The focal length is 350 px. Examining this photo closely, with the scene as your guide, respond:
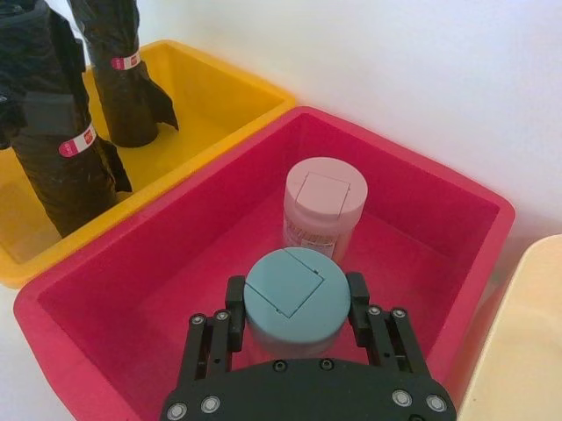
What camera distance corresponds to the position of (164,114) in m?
0.34

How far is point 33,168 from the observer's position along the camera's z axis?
202 millimetres

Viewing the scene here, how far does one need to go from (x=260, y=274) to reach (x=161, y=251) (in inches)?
3.70

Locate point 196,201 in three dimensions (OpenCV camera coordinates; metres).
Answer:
(-0.056, -0.006, 0.226)

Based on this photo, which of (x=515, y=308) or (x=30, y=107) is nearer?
(x=30, y=107)

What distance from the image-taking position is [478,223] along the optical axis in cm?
23.8

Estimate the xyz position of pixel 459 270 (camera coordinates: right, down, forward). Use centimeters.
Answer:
(11.4, 3.9, 22.1)

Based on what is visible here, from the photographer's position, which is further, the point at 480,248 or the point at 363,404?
the point at 480,248

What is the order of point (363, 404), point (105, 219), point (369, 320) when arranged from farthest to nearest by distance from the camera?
point (105, 219), point (369, 320), point (363, 404)

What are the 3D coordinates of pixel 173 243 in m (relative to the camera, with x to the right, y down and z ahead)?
(-0.072, 0.022, 0.229)

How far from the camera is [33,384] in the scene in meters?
0.20

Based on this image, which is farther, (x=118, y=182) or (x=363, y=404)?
(x=118, y=182)

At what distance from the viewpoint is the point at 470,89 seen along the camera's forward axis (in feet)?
0.71

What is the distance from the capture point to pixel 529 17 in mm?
180

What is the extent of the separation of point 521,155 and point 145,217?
23.7 cm

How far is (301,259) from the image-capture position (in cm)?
16.3

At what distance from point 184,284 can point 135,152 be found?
16.1 cm

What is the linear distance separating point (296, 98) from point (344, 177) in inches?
5.12

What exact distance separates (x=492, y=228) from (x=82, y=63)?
0.836ft

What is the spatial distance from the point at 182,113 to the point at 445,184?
0.921 feet

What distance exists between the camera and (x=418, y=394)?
9.2 cm

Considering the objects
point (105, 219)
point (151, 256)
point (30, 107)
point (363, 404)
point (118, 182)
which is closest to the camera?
point (363, 404)

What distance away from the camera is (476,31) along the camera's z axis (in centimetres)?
19.8
